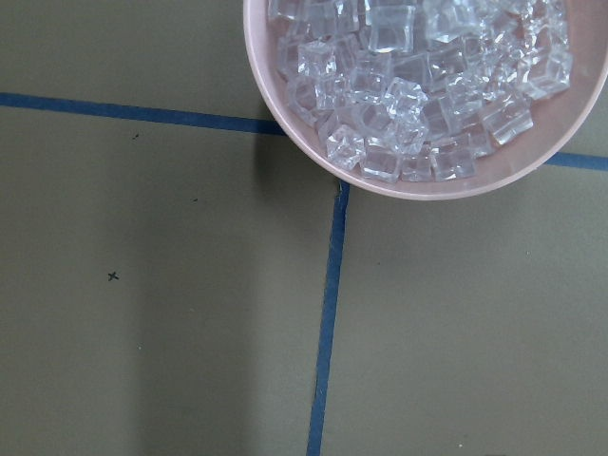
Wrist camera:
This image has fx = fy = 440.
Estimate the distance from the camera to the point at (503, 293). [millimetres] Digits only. 338
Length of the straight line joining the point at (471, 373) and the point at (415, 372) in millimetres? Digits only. 44
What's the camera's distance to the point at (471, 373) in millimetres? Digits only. 341
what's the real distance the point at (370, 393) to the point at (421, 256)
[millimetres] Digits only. 113
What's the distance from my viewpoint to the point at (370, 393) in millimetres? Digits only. 341
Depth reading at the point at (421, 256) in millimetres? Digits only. 337
